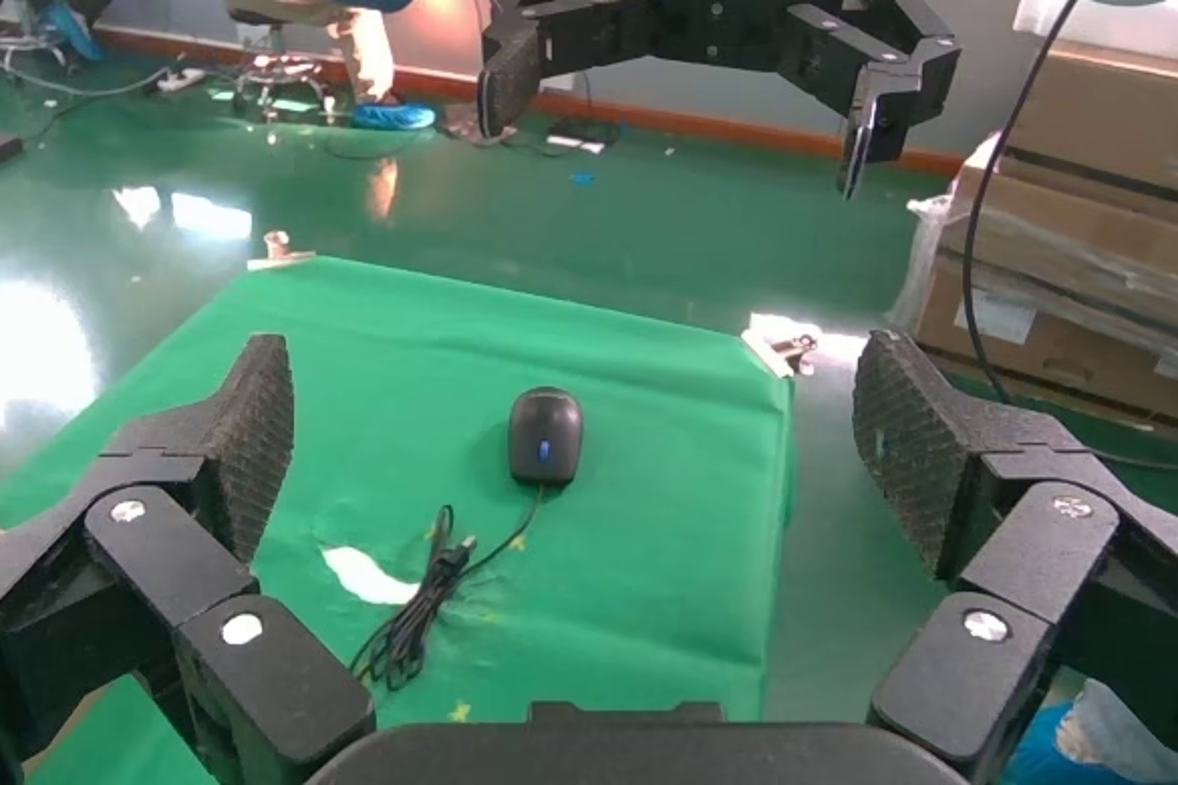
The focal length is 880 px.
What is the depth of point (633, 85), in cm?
336.9
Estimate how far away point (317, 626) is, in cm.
58.1
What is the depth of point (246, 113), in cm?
349.5
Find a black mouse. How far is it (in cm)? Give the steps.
Position in the image: (544, 433)
Endpoints: (545, 387), (545, 488)
Size in the image = 488 - 387 = 101 px
Real size: about 8.0 cm
Distance = focal length * real size / size in the image = 880 * 8.0 / 101 = 69.7 cm
